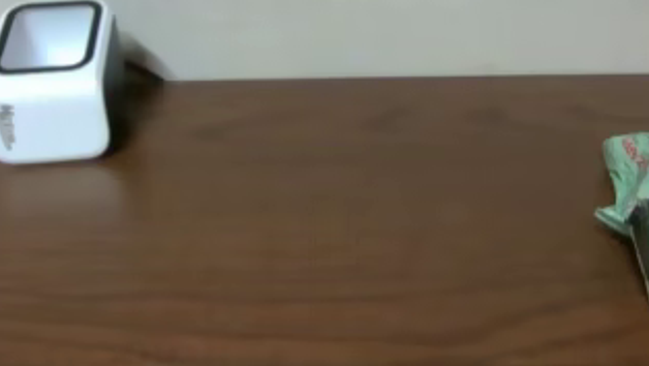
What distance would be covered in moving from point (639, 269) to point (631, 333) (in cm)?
5.4

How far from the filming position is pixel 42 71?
1.578 ft

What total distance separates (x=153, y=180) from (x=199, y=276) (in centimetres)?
11.5

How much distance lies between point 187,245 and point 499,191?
20.4cm

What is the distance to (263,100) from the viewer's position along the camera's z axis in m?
0.582

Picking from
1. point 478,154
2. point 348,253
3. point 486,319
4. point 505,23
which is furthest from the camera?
point 505,23

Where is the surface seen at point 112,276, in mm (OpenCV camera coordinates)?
(-120, 53, 391)

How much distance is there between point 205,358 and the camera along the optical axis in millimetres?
331

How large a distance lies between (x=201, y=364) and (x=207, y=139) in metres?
0.234

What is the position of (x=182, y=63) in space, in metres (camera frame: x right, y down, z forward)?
(-0.126, -0.108, 0.615)

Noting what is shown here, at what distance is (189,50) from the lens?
608 mm

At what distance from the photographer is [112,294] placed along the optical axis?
0.376 m

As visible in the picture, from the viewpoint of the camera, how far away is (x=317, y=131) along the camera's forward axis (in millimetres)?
529

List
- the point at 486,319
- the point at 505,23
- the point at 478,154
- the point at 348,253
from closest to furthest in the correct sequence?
the point at 486,319
the point at 348,253
the point at 478,154
the point at 505,23

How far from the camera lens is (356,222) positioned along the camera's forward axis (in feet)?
1.383

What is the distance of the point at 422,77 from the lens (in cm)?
60.7

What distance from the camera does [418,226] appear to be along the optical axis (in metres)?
0.413

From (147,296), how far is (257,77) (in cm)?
29.5

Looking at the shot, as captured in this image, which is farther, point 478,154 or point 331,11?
point 331,11

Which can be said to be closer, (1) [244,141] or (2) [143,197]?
(2) [143,197]

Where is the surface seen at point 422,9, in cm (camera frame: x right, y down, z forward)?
(8.5, -14.9, 57.3)

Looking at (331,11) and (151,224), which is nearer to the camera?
(151,224)

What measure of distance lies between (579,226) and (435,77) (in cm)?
24.3
